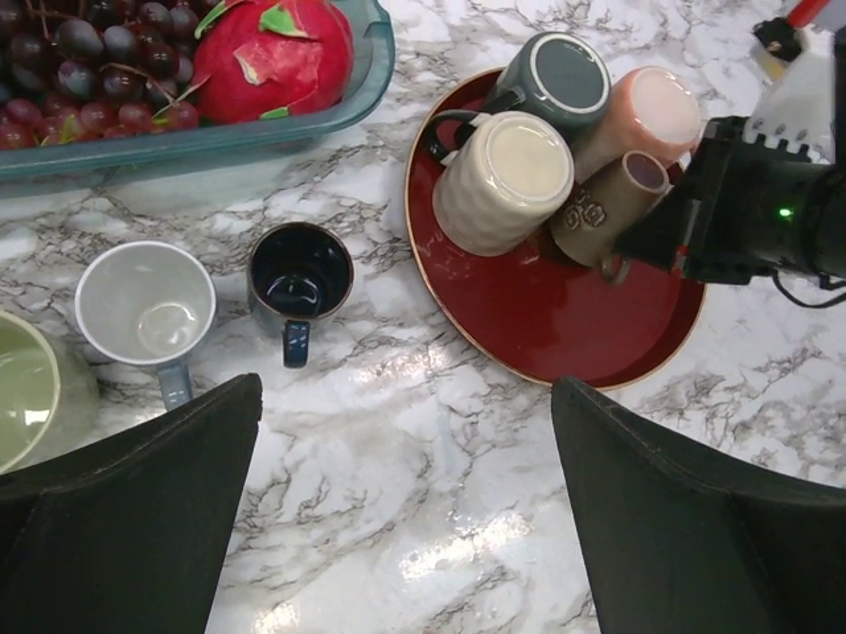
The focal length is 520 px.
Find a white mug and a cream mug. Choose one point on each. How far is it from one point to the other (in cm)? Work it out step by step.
White mug: pixel (146, 304), depth ≈ 34.3 cm
Cream mug: pixel (506, 181), depth ≈ 36.2 cm
Difference in the image plane ≈ 25.9 cm
Depth difference = 36.2 - 34.3 = 1.9 cm
Total distance = √(difference in the image plane² + depth difference²) = √(25.9² + 1.9²) = 26.0 cm
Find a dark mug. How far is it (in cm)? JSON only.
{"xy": [300, 274], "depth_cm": 37.6}
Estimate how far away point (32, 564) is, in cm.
6.4
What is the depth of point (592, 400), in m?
0.118
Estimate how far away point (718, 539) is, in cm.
6.5
